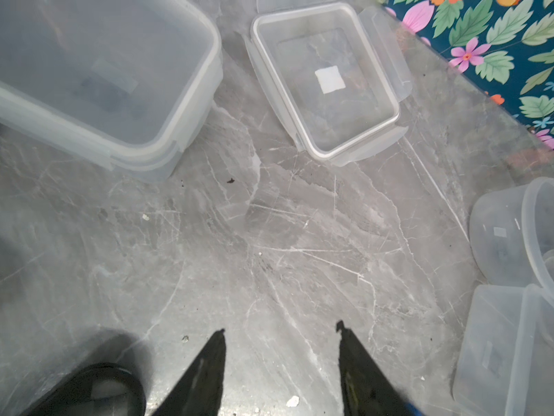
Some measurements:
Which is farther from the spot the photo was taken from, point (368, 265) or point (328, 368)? point (368, 265)
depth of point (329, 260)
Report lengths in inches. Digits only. 10.2
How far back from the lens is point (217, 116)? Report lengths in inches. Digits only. 9.5
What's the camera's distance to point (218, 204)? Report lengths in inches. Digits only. 9.0
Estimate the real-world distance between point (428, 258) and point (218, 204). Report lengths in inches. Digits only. 11.4
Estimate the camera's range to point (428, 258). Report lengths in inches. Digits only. 12.3
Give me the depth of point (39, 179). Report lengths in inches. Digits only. 7.3
